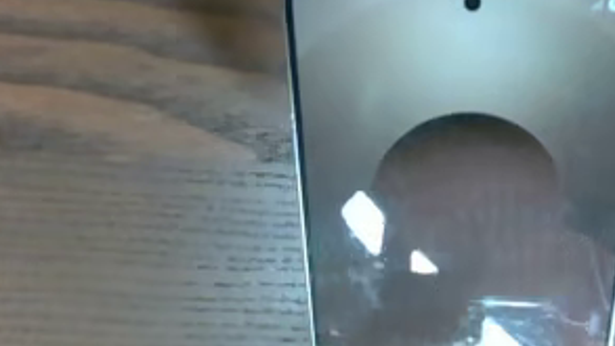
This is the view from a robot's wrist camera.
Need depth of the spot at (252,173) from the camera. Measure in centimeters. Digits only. 17.1
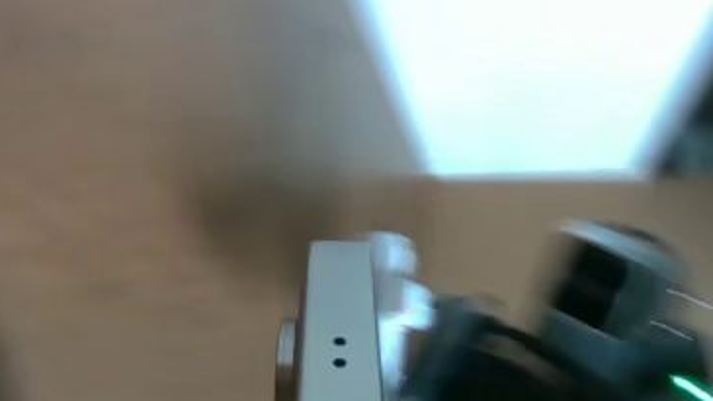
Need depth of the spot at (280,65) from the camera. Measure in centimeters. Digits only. 45.8
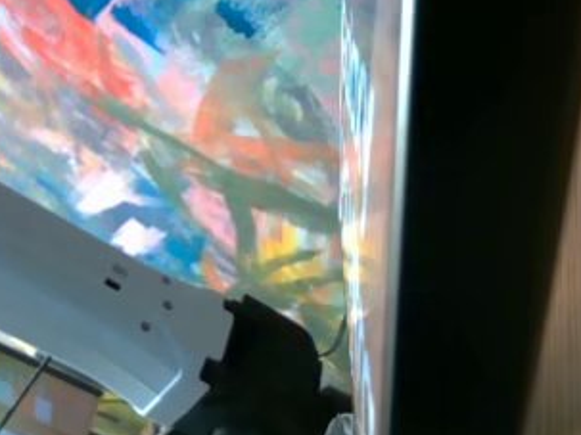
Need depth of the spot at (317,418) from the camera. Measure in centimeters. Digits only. 35.9
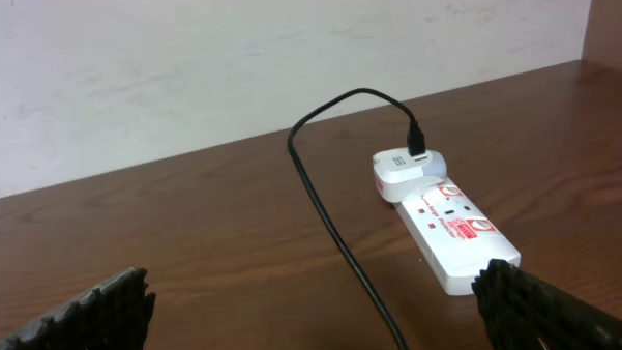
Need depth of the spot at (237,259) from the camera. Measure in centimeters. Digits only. 35.3
